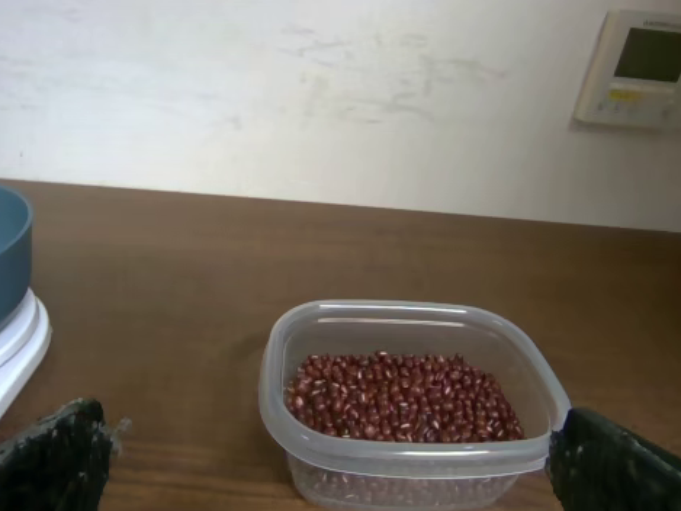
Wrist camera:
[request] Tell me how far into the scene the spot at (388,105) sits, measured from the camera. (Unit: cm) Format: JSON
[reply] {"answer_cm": 57.0}
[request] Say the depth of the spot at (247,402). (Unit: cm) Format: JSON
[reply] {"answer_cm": 31.8}
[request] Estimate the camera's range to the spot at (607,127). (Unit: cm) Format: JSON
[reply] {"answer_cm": 59.5}
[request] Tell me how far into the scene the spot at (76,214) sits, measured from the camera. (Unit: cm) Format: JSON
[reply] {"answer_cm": 52.9}
